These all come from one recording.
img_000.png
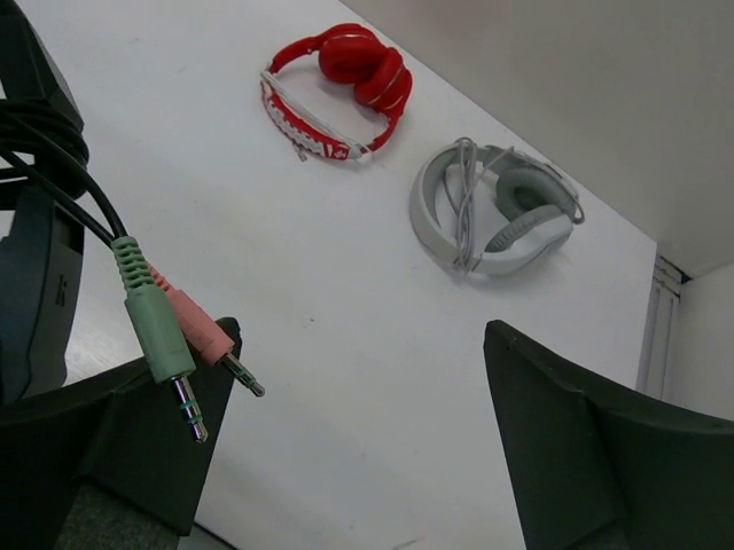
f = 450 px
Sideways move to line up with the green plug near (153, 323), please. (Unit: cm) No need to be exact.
5 cm to the left
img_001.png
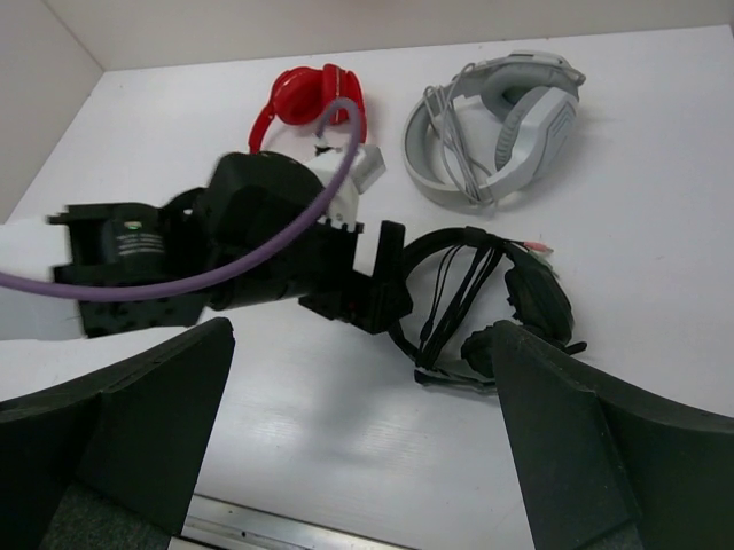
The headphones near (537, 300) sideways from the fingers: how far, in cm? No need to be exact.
16 cm to the right
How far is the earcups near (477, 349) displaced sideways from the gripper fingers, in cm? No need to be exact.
10 cm to the right
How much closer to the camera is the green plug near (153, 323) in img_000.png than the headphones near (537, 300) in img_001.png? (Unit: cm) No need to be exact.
32 cm
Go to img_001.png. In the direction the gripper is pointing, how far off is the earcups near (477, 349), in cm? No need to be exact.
around 13 cm
